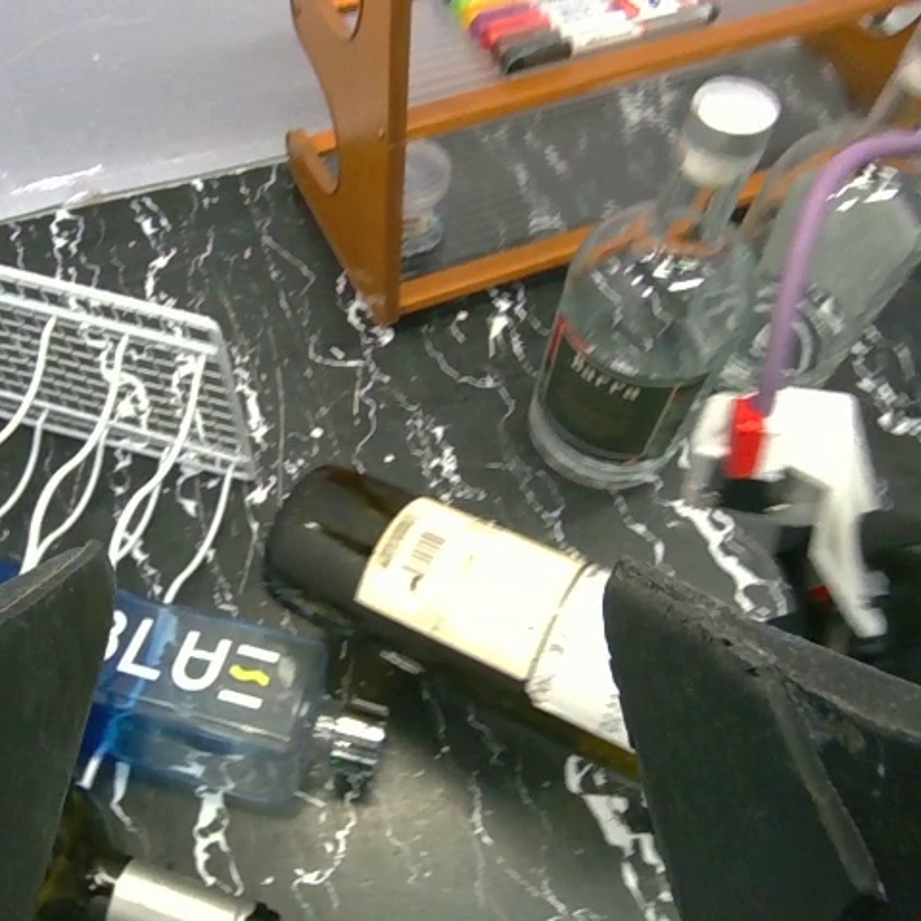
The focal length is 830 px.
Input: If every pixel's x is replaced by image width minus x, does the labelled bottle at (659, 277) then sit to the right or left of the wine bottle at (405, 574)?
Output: left
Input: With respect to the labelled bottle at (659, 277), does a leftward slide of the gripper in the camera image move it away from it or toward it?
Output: away from it
